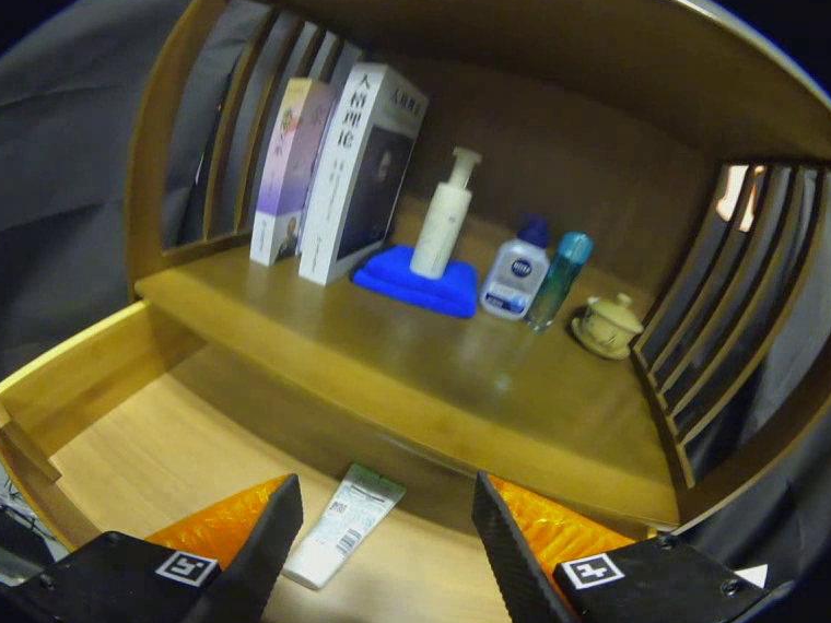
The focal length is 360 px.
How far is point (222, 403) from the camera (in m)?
0.31
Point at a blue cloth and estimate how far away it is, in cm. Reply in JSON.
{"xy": [445, 295], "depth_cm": 35.0}
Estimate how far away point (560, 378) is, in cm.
30.8
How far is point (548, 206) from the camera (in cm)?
36.2
